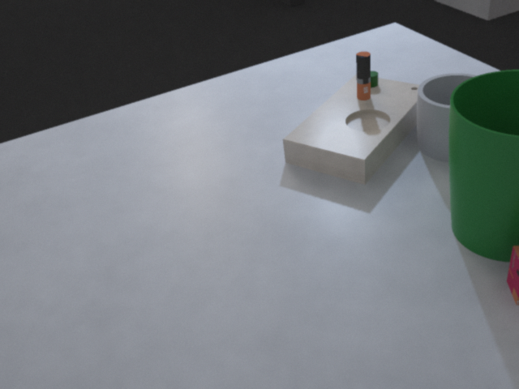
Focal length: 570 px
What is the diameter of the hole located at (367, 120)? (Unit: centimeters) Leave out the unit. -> 4
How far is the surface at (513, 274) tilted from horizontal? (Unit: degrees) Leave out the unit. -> 90
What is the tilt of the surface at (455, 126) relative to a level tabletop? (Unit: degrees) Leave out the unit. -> 88
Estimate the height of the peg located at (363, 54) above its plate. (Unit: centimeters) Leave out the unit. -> 5
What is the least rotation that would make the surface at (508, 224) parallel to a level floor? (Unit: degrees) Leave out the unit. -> 84
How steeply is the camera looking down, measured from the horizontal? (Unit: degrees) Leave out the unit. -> 36
